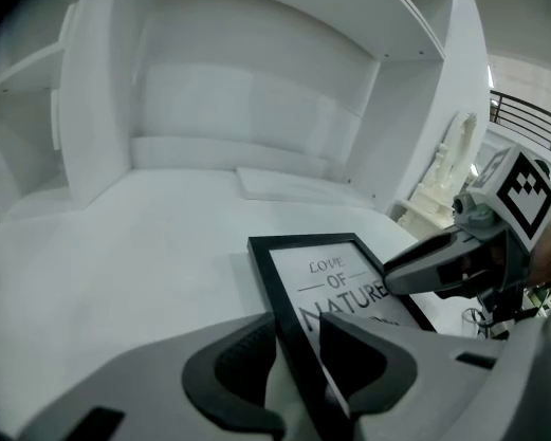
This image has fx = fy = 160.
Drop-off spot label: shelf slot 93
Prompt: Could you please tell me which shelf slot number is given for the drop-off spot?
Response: Shelf slot 93.

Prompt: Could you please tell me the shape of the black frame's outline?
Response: The black frame is rectangular.

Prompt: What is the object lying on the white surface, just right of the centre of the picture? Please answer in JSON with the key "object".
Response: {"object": "framed sign"}

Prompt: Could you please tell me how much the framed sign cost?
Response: I'm sorry, but the price of the framed sign can't be told from the photo.

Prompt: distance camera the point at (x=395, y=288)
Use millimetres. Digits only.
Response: 118

